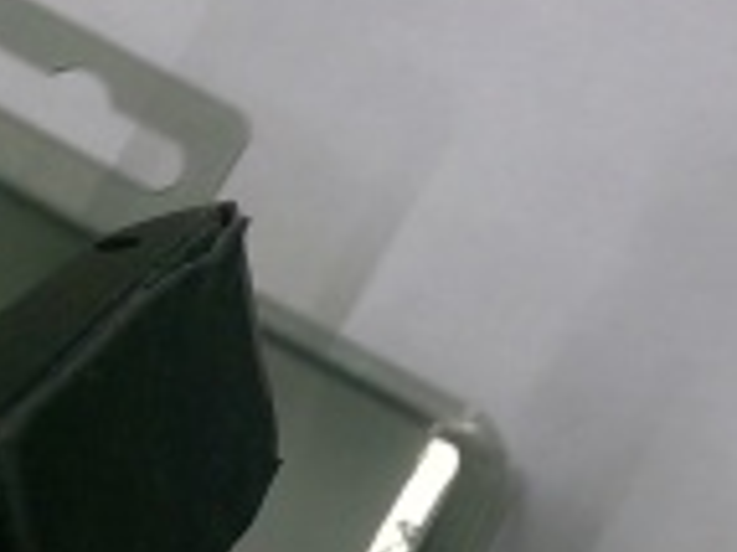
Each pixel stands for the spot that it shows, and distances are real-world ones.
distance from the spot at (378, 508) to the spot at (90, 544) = 8.4 centimeters
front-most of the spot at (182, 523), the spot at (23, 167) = The spot at (182, 523)
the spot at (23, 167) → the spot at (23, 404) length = 7.3 centimeters
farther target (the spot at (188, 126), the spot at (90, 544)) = The spot at (188, 126)
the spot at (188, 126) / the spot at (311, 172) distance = 3.3 centimeters
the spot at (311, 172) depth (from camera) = 17.1 centimeters
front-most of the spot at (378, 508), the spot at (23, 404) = The spot at (23, 404)
